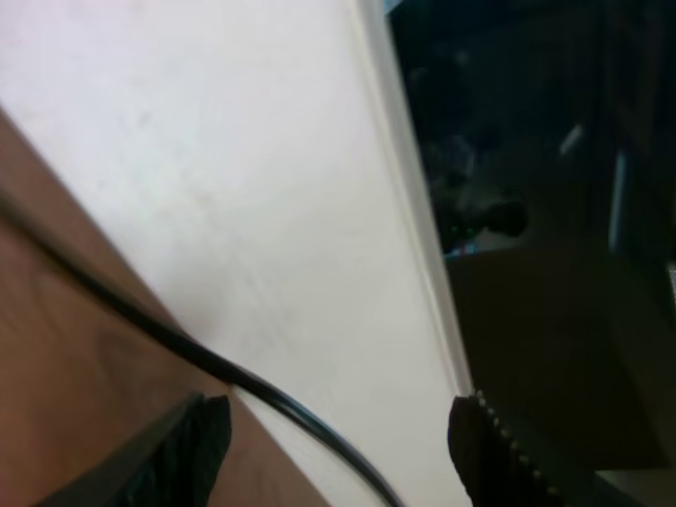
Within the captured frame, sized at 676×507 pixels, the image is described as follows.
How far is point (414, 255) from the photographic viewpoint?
53.7 cm

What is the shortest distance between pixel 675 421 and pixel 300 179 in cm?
90.8

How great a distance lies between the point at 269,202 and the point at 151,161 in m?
0.130

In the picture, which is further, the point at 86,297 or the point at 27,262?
the point at 86,297

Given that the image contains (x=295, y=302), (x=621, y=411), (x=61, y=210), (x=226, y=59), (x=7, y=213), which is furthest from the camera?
(x=621, y=411)

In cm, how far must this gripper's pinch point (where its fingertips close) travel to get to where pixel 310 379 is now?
65.6

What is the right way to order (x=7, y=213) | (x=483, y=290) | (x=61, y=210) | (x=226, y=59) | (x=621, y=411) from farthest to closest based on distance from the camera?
(x=621, y=411) > (x=483, y=290) > (x=61, y=210) > (x=7, y=213) > (x=226, y=59)

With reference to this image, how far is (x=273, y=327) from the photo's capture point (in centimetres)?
64.6

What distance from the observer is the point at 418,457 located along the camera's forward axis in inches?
34.72

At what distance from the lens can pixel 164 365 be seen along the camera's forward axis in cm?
62.1

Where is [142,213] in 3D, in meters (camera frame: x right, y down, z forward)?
(-0.225, -0.046, 0.529)

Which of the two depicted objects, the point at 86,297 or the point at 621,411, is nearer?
the point at 86,297

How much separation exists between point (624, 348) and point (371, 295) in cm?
52.2

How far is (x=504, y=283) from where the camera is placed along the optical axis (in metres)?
0.758

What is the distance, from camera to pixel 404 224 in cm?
50.6

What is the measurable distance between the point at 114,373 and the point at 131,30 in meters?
0.373

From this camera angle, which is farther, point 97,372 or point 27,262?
point 97,372

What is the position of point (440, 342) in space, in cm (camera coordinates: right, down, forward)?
(14.4, 12.6, 64.5)

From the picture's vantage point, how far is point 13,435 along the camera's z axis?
0.411 metres

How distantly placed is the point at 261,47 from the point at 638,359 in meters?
0.819

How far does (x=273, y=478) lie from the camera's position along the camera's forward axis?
0.853m

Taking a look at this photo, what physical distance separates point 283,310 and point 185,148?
9.98 inches

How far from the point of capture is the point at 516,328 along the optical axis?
80.9 cm

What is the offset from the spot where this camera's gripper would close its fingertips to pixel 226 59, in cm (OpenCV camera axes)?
(-9.9, -20.5, 30.9)

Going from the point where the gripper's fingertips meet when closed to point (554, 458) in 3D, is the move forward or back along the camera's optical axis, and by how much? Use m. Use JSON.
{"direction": "back", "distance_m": 0.031}

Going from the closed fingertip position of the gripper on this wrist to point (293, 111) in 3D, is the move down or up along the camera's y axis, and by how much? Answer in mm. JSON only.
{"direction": "up", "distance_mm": 167}

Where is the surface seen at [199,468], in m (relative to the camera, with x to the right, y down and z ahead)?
(-0.026, 0.041, 0.086)
